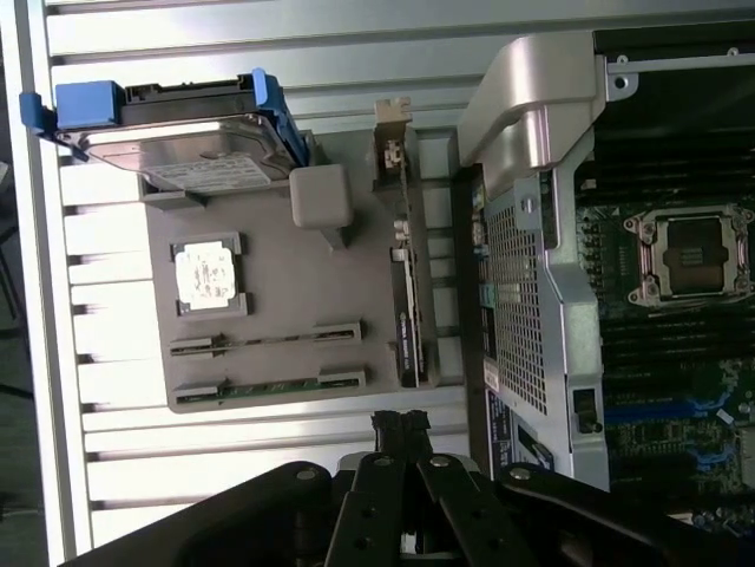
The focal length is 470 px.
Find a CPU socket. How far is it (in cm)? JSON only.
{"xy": [693, 248], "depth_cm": 35.4}
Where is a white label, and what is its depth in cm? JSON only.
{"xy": [234, 171], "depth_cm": 29.2}
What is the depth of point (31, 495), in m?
1.26
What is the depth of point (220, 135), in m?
0.23
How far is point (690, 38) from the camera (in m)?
0.20
